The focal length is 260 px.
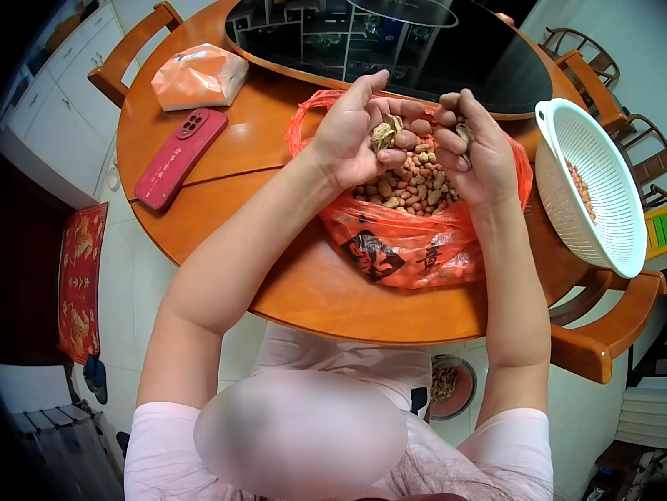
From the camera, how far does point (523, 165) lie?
22.4 cm

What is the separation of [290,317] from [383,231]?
134mm

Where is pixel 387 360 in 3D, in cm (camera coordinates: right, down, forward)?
(11.0, 23.5, 50.0)

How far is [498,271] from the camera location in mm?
216

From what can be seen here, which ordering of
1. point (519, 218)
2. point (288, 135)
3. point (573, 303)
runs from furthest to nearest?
point (573, 303)
point (288, 135)
point (519, 218)

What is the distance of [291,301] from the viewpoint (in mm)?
273

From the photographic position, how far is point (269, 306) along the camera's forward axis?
0.885 feet

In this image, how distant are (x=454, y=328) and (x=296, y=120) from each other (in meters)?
0.299

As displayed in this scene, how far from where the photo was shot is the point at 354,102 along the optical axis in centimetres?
18.7

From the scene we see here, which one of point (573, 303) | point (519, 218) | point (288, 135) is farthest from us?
point (573, 303)

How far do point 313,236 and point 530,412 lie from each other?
1.026 feet

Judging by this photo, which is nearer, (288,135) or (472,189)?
(472,189)

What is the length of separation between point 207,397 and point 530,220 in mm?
470

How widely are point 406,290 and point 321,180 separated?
15.3 cm

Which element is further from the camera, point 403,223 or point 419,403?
point 419,403

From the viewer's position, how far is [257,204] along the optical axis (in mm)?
211

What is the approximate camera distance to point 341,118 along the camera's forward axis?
0.617ft

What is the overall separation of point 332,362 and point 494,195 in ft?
1.456

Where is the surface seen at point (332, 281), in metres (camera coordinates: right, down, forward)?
(-0.001, 0.033, 0.278)

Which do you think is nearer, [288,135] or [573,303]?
[288,135]

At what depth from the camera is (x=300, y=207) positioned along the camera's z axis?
220 millimetres

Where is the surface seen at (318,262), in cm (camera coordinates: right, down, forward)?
(-1.6, 1.4, 28.2)

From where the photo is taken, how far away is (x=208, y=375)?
0.679 feet
